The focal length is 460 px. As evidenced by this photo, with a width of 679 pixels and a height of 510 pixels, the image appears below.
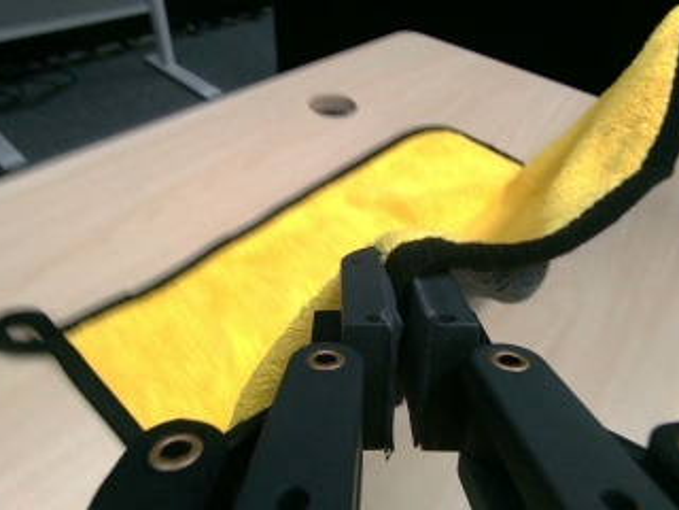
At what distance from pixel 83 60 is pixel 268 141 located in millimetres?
2102

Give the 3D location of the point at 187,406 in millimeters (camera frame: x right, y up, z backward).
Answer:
(-77, -77, -236)

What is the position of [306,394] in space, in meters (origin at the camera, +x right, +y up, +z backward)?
(-0.005, -0.019, -0.064)

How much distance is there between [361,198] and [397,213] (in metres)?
0.032

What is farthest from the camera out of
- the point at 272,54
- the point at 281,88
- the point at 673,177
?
the point at 272,54

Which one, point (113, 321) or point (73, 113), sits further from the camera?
point (73, 113)

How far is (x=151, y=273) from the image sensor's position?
29.9 cm

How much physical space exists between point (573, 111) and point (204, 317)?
0.446 m

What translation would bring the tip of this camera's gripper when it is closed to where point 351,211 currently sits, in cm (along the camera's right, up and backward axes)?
(-0.3, 4.1, -23.7)

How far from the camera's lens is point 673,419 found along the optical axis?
245mm

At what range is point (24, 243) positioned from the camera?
31.2 cm

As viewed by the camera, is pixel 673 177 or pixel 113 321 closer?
pixel 113 321

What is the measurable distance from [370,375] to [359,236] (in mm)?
253

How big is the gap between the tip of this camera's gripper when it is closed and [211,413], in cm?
16.1

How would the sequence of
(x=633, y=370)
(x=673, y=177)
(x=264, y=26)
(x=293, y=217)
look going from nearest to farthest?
1. (x=633, y=370)
2. (x=293, y=217)
3. (x=673, y=177)
4. (x=264, y=26)

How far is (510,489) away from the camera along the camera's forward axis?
0.215 feet

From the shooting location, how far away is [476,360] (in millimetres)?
73

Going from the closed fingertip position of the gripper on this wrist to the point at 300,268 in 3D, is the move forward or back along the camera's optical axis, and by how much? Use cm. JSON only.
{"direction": "forward", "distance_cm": 19.3}

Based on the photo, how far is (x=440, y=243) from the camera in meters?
0.109

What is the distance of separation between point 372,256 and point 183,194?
11.02 inches

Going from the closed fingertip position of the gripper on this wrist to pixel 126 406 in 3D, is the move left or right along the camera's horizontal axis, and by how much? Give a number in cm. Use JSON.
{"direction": "left", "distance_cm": 12.0}

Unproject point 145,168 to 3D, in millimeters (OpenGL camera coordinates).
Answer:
(-158, 70, -378)

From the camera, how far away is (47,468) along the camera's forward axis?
211 mm

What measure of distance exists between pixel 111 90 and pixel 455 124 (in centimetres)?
184.4

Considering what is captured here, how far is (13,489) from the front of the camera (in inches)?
8.05

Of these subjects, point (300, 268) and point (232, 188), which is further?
point (232, 188)

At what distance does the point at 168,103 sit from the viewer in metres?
1.838
